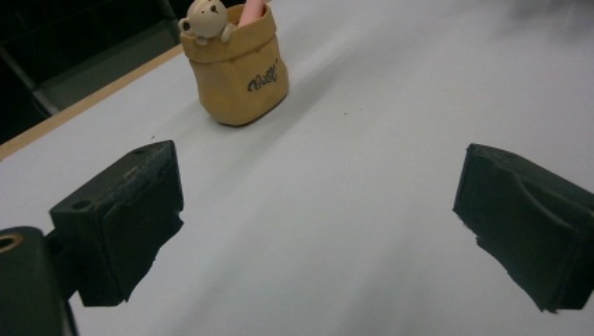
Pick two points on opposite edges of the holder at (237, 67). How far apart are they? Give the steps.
True size ~ 7.4 cm
Opposite edges: (193, 71), (278, 43)
Size in the image = sqrt((278 - 193)**2 + (71 - 43)**2) = 89 px
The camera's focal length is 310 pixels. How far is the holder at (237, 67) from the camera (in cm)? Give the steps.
Depth = focal length * true size / size in the image = 310 * 7.4 / 89 = 25.8 cm
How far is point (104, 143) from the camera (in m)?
0.30
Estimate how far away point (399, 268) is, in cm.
15.0
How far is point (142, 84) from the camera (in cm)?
38.5
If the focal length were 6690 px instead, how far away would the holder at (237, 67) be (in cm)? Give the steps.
Depth = focal length * true size / size in the image = 6690 * 7.4 / 89 = 556.2 cm
